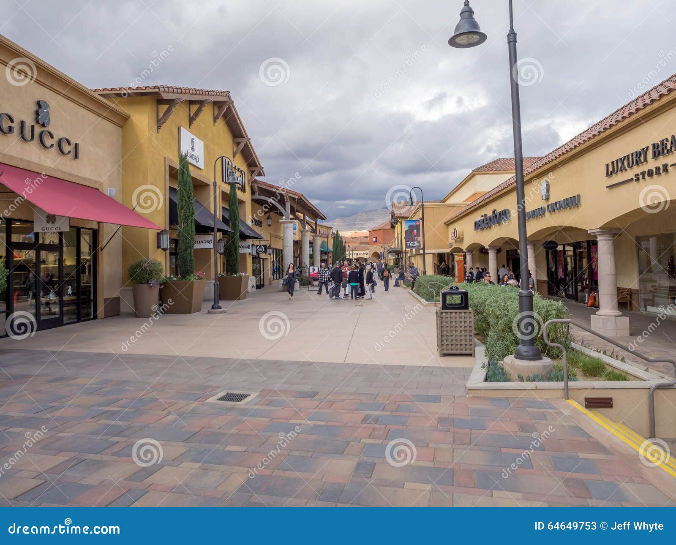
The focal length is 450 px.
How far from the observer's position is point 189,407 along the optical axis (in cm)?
506

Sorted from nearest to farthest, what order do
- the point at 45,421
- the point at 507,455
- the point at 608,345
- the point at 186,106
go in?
the point at 507,455, the point at 45,421, the point at 608,345, the point at 186,106

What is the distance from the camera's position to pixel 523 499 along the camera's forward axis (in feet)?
10.0

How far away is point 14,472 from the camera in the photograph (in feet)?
11.5

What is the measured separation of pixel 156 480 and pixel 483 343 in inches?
279

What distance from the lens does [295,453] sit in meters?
3.81

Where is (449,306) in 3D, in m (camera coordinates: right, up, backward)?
(1.93, -0.58, -7.76)

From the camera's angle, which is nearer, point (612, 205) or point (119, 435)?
point (119, 435)

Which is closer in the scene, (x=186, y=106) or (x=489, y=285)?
(x=489, y=285)

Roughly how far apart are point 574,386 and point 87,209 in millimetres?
10506

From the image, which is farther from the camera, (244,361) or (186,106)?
(186,106)

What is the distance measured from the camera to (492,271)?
22.0 m

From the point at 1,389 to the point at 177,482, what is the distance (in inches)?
161

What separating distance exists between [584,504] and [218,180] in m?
20.9

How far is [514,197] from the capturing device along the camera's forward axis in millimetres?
17734

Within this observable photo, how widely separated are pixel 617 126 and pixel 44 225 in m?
13.2

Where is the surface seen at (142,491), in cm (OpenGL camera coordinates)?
(-140, -157, -320)

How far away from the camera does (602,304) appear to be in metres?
10.9

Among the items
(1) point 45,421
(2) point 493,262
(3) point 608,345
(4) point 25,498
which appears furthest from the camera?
(2) point 493,262

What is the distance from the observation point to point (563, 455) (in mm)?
3709

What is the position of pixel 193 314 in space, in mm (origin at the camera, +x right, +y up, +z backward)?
(-4715, -1370, -14555)

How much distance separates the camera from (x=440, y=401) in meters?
5.25
